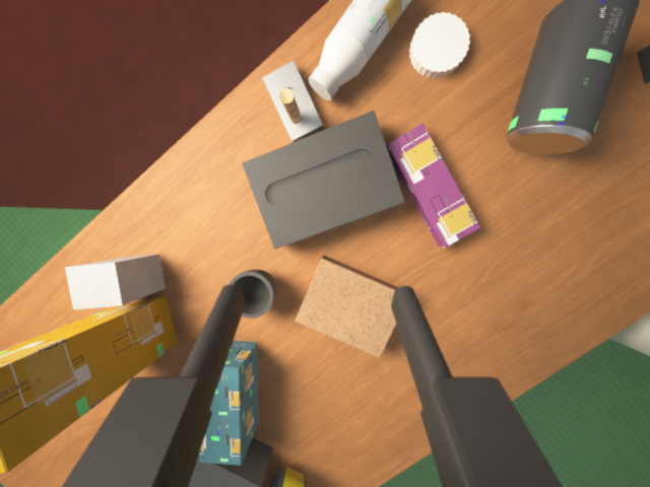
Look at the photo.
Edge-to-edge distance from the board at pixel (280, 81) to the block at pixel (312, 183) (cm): 1.0
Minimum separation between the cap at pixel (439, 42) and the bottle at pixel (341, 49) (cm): 2.1
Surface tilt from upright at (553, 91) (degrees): 48
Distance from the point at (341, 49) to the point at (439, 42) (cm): 10.9
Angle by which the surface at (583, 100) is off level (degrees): 2
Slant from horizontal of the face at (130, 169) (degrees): 90
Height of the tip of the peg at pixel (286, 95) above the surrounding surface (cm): 5.1
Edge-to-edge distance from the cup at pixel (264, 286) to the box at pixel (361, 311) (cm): 3.0
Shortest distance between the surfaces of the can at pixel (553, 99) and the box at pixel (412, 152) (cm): 6.3
